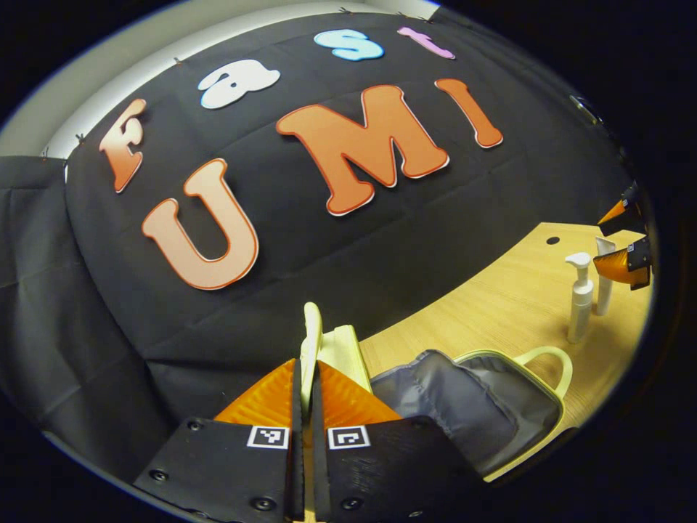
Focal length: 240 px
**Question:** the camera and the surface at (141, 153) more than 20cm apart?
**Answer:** yes

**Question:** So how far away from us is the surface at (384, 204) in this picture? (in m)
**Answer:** 0.555m

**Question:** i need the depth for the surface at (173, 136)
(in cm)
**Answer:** 43.3cm

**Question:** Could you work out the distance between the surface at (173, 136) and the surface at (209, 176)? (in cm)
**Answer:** 22.6cm

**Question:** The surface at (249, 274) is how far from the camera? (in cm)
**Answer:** 57.8cm

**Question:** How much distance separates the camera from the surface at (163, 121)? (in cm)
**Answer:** 41.2cm

